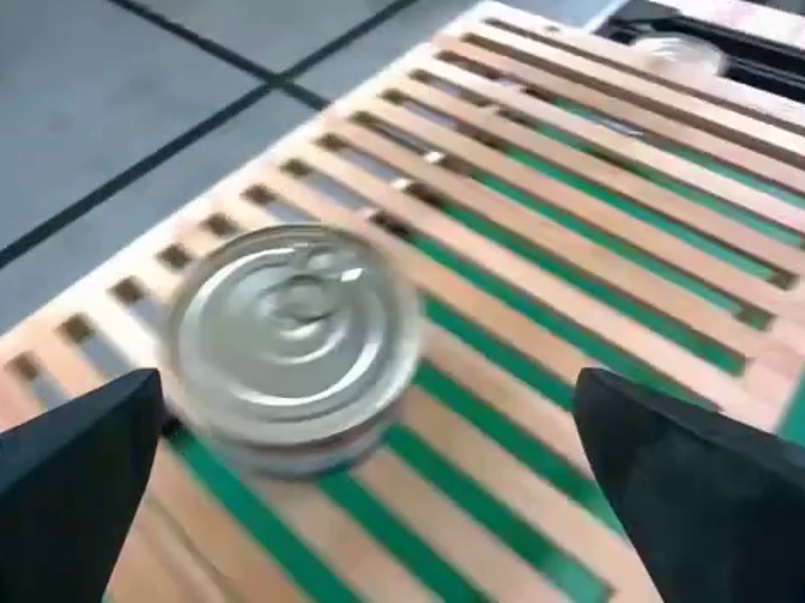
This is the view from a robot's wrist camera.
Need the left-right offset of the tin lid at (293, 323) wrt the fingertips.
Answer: Left 21 mm
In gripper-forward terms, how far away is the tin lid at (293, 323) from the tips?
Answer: 66 mm
